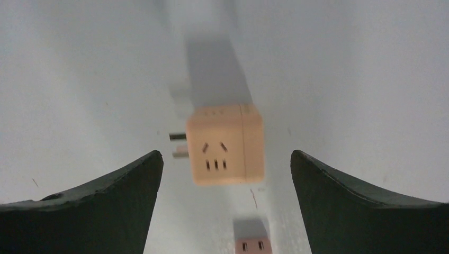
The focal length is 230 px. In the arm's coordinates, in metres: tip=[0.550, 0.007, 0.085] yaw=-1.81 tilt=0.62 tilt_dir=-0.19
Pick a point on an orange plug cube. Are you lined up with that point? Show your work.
Orange plug cube: pixel (233, 143)
Spot straight below the gripper: (226, 145)
Gap right in the picture ≈ 0.005 m
Gap up in the picture ≈ 0.001 m
Picture right, in the arm's axes = (cos(yaw), sin(yaw)) = (cos(-1.81), sin(-1.81)) = (-0.237, -0.972)
Picture up, in the arm's axes = (-sin(yaw), cos(yaw)) = (0.972, -0.237)
Move = gap right × picture right + gap up × picture up = 0.005 × (-0.237, -0.972) + 0.001 × (0.972, -0.237) = (0.000, -0.005) m
Target = tip + move = (0.550, 0.007) + (0.000, -0.005) = (0.550, 0.002) m
Distance to move = √(0.000² + (-0.005)²) = 0.005 m
Lined up (within 0.02 m)? 0.005 < 0.02, so yes
